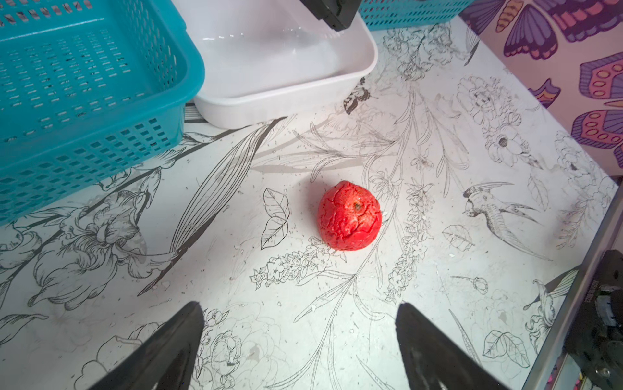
Q1. The bare apple @ (x=349, y=215) width?
1. 9.4 inches 2. 18.1 inches 3. 2.5 inches 4. 4.8 inches
A1. 3

Q2. Depth of the bare apple @ (x=349, y=215) from the viewer?
1. 8.1 inches 2. 15.7 inches
A2. 1

